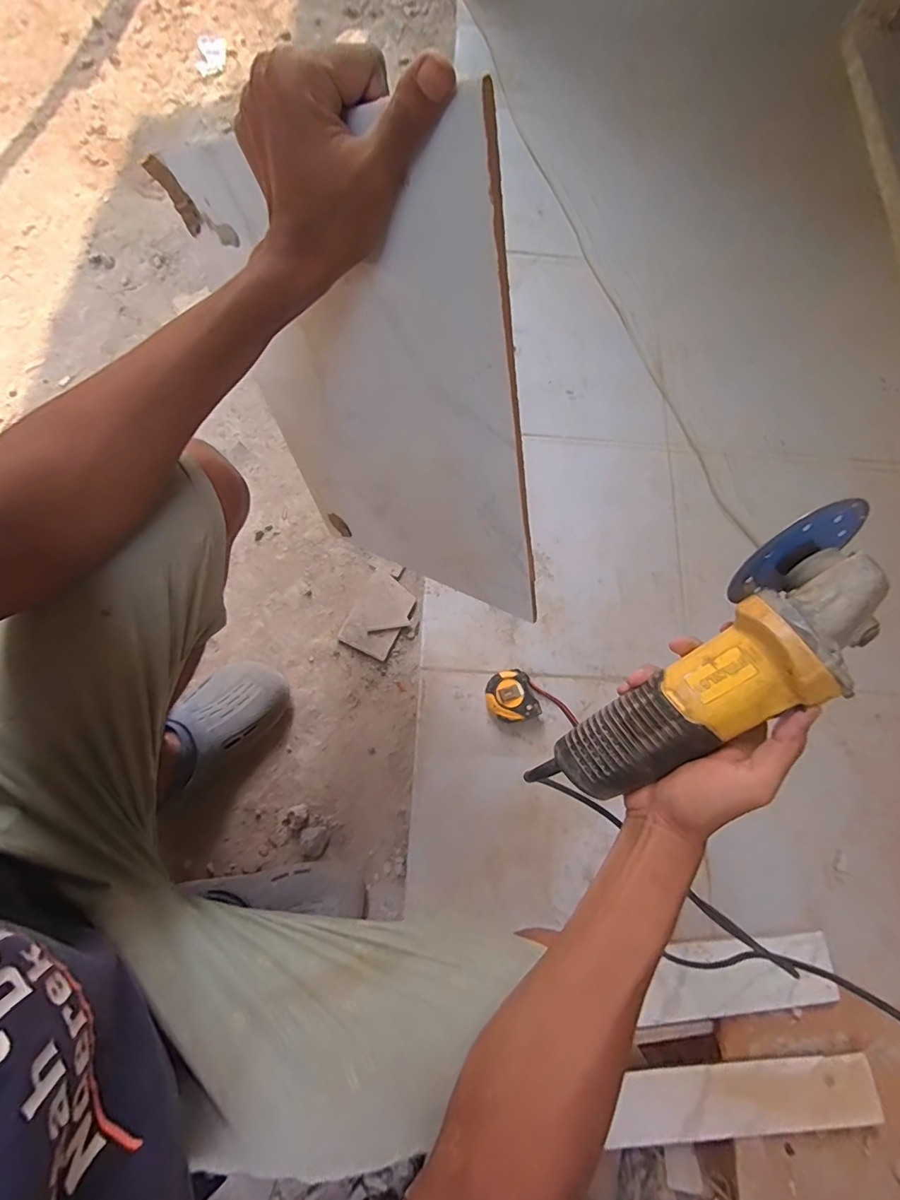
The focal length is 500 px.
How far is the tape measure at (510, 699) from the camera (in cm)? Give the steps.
Edge pixels: (485, 703), (540, 703)
True size ~ 7.6 cm
Size in the image = 540 - 485 = 55 px
Depth = focal length * true size / size in the image = 500 * 7.6 / 55 = 69.1 cm
